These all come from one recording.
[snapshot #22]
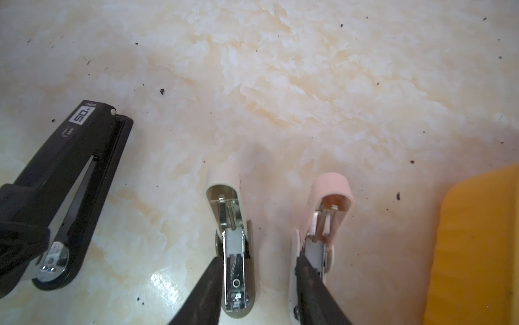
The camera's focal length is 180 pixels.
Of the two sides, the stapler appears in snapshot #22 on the left.
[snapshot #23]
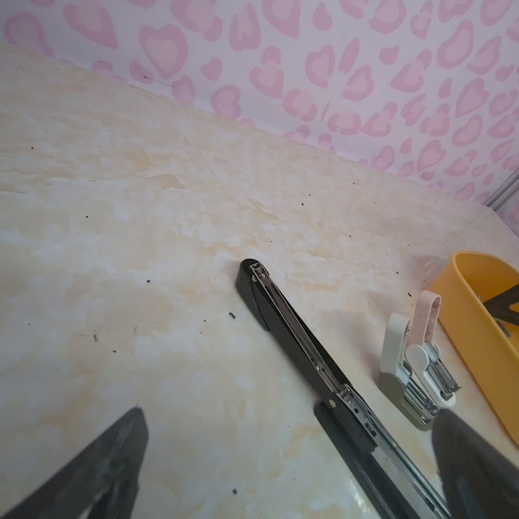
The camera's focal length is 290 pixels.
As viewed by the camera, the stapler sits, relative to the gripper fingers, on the right.
